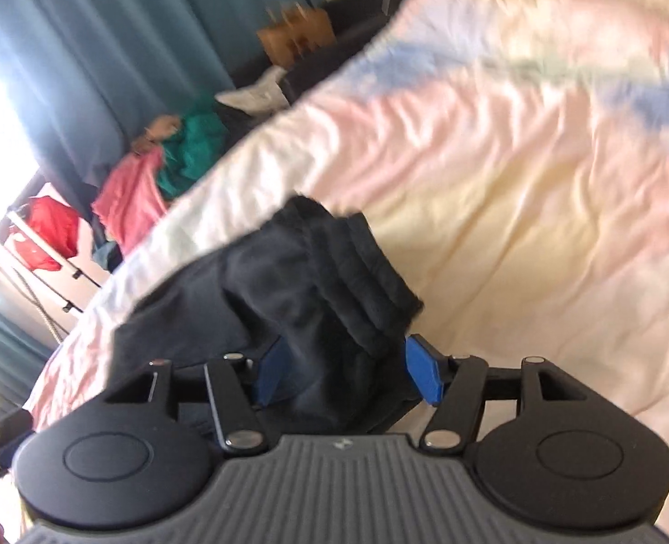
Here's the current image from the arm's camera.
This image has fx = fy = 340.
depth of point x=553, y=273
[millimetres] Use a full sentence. The image puts point x=553, y=273 at a depth of 240 mm.
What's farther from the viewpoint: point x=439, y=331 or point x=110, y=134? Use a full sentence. For point x=439, y=331 versus point x=110, y=134, the deeper object is point x=110, y=134.
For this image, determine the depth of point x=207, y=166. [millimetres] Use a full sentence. Along the camera's viewing axis, point x=207, y=166 is 1064 mm out.
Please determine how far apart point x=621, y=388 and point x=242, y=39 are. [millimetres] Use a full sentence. The distance separating point x=621, y=388 and point x=242, y=39 is roughly 1968 mm.
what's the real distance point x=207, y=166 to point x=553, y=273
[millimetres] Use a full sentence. Point x=553, y=273 lies at a distance from point x=207, y=166 of about 1089 mm.
